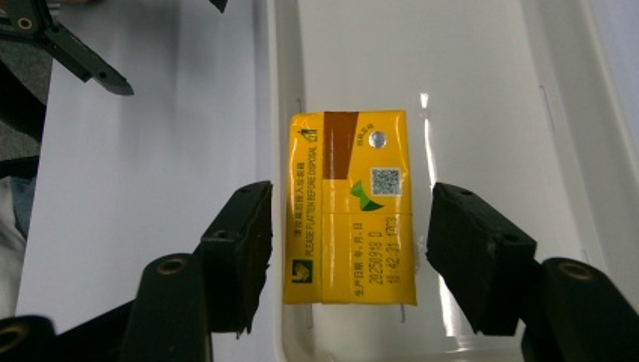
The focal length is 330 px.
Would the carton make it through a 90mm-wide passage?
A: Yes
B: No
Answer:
A
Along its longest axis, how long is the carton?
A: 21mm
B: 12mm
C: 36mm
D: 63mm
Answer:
D
